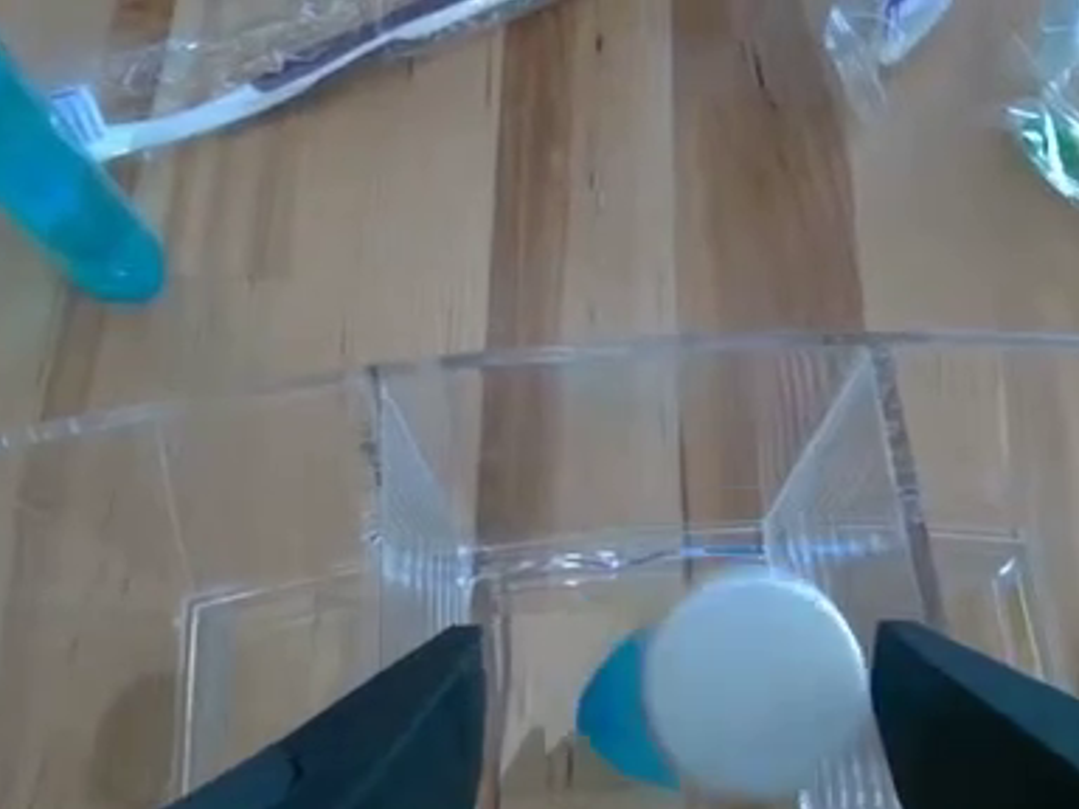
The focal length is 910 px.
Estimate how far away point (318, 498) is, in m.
0.192
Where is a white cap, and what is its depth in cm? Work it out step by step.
Location: (754, 678)
Endpoints: (675, 764), (834, 605)
Apparent size = √((834 - 675)² + (764 - 605)²) = 225 px
True size ≈ 2.1 cm
Distance from the camera = focal length × true size / apparent size = 910 × 2.1 / 225 = 8.5 cm
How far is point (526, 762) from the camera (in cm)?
17.5
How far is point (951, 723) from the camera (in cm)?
8.6
